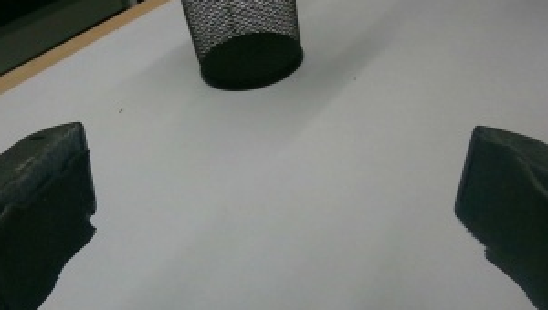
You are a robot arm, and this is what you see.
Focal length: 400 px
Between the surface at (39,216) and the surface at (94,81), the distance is 31 cm.
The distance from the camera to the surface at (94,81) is 34 cm.
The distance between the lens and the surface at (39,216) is 7 cm.
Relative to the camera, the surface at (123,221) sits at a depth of 21 cm.
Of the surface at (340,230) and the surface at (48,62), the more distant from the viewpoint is the surface at (48,62).
